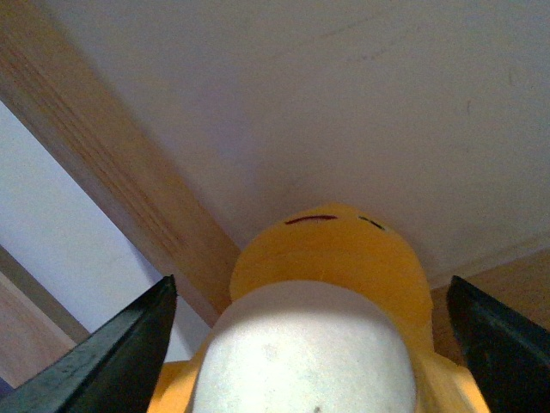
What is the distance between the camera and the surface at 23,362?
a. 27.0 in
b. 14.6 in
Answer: b
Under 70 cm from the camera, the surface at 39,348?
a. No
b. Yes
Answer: b
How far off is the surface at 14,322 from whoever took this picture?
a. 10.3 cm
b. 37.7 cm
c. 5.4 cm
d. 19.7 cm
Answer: b
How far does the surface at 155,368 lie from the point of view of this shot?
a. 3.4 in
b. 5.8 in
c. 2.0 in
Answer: a
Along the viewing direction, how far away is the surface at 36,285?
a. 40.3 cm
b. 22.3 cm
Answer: a
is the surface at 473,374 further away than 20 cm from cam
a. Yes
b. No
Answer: b
